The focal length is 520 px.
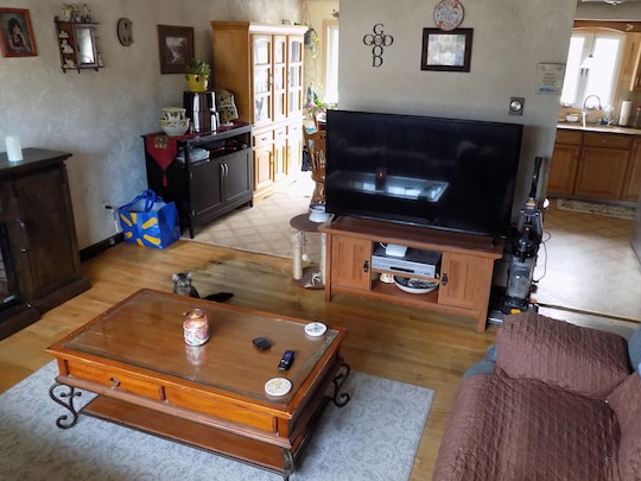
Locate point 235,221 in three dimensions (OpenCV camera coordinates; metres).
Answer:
(-0.81, -0.18, 4.97)

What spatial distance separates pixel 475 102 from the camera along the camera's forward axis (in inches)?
123

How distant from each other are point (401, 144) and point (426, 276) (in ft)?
2.70

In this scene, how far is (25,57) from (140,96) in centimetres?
106

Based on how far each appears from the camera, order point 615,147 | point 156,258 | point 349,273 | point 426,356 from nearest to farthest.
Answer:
1. point 426,356
2. point 349,273
3. point 156,258
4. point 615,147

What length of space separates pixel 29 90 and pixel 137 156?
1116 mm

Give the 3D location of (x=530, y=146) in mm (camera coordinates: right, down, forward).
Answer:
(1284, -574, 3091)

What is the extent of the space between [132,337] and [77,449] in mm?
497

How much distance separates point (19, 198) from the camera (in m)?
3.04

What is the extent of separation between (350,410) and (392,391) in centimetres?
25

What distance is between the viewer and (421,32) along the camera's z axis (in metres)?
3.10

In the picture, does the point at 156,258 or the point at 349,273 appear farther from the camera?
the point at 156,258

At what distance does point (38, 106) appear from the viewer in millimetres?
3511

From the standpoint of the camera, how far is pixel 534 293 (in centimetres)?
357

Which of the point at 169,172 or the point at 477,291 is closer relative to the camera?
the point at 477,291

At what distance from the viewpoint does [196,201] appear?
14.8ft

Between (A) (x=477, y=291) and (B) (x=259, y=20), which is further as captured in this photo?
(B) (x=259, y=20)

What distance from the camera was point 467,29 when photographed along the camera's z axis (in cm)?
300

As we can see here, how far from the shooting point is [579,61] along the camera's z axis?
5.79m

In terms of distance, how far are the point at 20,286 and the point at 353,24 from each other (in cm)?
258

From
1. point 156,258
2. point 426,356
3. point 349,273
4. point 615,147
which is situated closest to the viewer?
point 426,356

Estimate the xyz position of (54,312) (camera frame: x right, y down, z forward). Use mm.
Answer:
(-1658, 450, 3303)

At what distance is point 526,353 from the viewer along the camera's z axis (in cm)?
194
